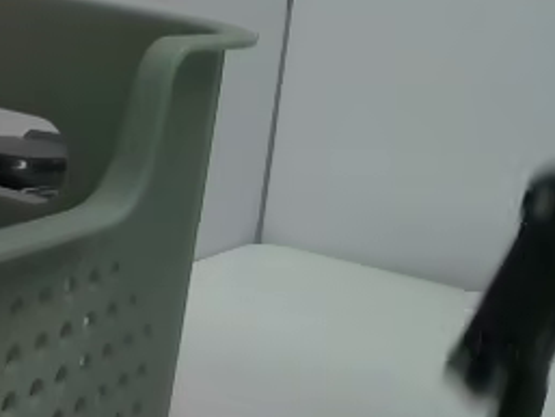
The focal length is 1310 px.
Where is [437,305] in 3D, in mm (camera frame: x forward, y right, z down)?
(817, 100, 61)

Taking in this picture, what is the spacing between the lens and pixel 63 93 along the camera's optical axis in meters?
0.392

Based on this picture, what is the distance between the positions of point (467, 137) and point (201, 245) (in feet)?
0.617

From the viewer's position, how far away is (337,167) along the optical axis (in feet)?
2.951

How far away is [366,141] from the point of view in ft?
2.916

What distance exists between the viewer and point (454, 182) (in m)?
0.870

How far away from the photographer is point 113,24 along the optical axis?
383 mm

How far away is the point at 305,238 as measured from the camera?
0.916 metres

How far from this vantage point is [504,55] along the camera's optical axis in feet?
2.767

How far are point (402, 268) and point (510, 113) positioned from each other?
13.1 centimetres

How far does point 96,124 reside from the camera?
387 millimetres

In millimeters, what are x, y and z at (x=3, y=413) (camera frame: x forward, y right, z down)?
(274, -55, 42)

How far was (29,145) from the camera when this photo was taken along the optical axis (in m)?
0.534

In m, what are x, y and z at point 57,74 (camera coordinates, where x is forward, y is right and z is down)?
(0.392, -0.064, -0.039)

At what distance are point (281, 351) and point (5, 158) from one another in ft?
0.760

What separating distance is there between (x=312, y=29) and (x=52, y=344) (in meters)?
0.627
